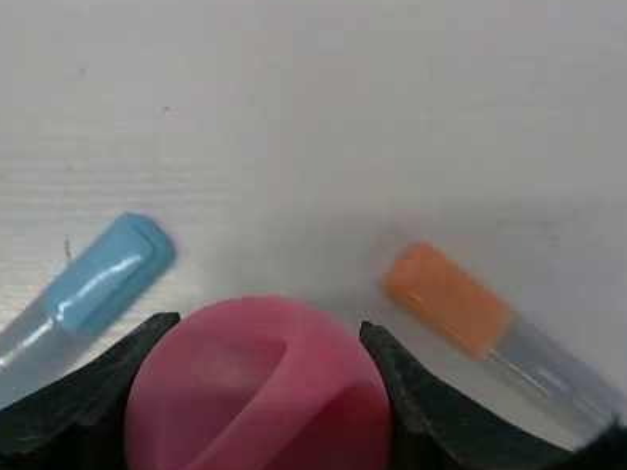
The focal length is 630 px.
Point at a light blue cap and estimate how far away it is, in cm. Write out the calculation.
Location: (124, 260)
Edges: (61, 324), (156, 228)
Apparent span = √((156 − 61)² + (324 − 228)²) = 135 px
Real span ≈ 4.5 cm
Distance = focal length × real span / apparent span = 630 × 4.5 / 135 = 21.0 cm
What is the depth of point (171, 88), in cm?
23.2
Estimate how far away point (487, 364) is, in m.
0.228
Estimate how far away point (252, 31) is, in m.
0.236
